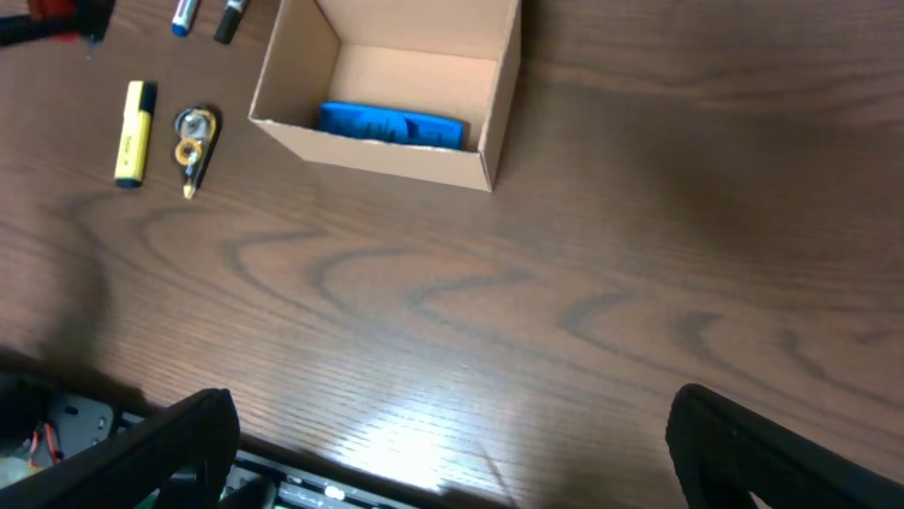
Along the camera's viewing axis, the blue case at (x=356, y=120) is 42 centimeters out.
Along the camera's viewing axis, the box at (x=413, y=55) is 46 centimeters out.
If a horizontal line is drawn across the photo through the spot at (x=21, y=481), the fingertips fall above it.
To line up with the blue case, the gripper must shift left.
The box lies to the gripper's left.
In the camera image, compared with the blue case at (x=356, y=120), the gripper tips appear lower.
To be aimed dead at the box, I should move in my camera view up.
